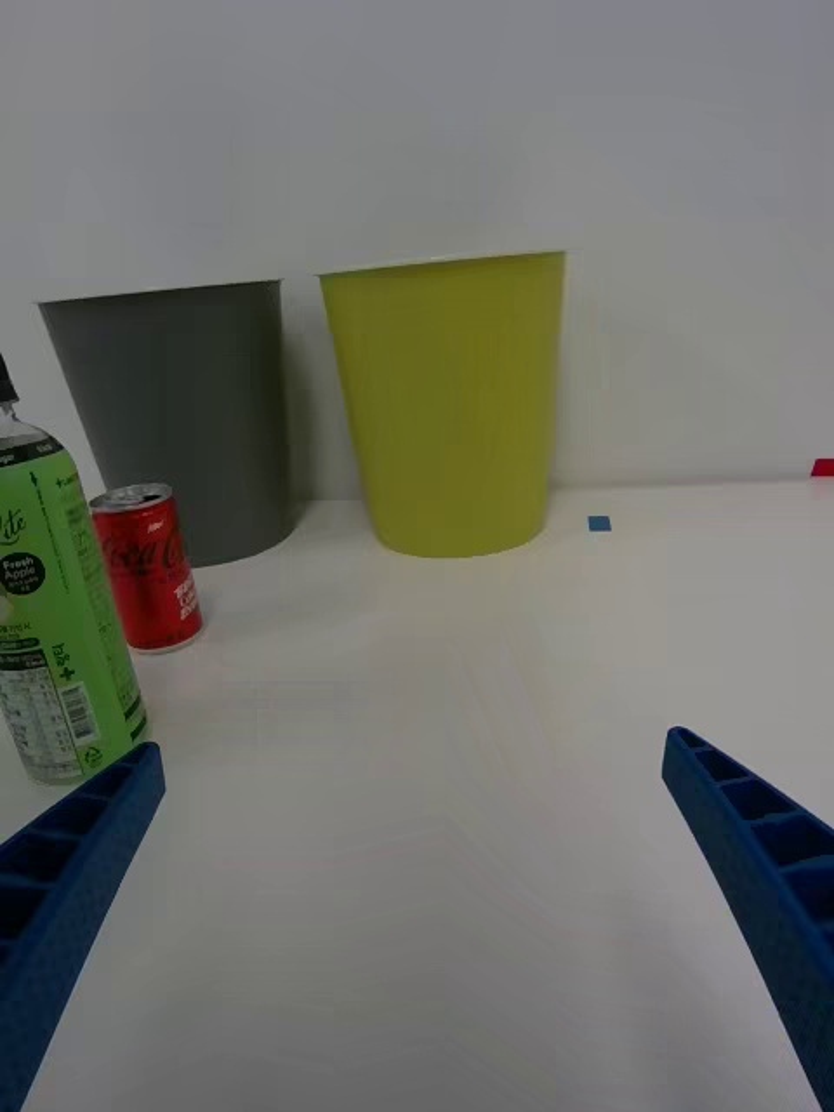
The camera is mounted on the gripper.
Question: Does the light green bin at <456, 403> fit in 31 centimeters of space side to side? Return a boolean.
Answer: True

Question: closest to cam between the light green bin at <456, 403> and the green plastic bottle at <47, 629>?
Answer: green plastic bottle

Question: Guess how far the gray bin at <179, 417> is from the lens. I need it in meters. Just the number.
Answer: 0.538

